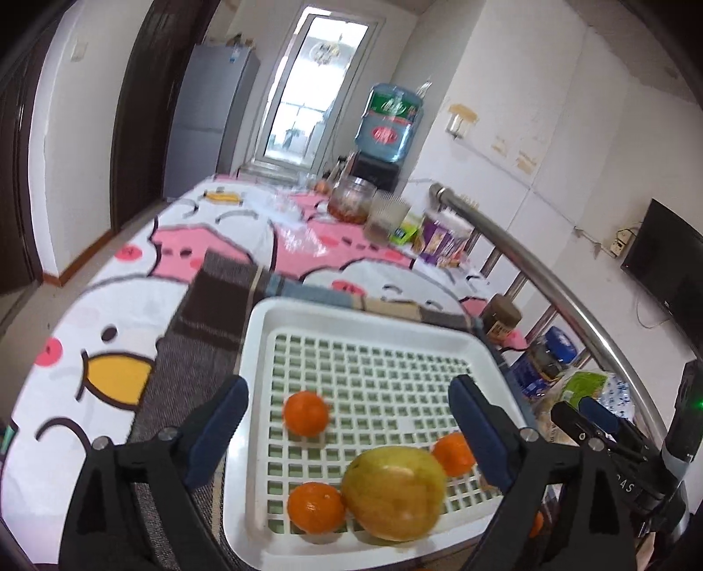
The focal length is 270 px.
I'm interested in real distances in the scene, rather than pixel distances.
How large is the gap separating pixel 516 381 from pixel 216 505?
40.3 cm

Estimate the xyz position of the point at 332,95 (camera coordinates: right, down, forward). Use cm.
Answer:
(-15.2, -217.9, 223.2)

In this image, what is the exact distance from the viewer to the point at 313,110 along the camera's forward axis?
2335 mm

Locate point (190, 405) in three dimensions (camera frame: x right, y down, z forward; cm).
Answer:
(-13.5, 8.8, 19.1)

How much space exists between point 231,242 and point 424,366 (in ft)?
1.17

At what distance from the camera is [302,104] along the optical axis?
7.456 feet

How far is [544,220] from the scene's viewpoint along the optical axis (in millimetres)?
1230

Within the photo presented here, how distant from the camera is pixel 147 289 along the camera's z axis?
27.3 cm

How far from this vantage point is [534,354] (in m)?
0.32

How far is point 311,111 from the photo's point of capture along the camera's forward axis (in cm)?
233.3

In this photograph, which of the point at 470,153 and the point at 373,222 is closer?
the point at 373,222

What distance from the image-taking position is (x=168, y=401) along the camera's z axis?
0.18 m

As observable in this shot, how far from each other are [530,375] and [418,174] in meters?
1.03

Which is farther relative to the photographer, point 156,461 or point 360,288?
point 360,288

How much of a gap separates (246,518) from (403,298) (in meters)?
0.40

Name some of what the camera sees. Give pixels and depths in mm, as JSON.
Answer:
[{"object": "orange", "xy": [306, 413], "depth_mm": 191}, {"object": "pear", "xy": [393, 491], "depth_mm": 130}, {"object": "white tray", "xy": [259, 351], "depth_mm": 232}]

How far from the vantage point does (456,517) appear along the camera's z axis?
0.17m

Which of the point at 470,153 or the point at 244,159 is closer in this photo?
the point at 470,153
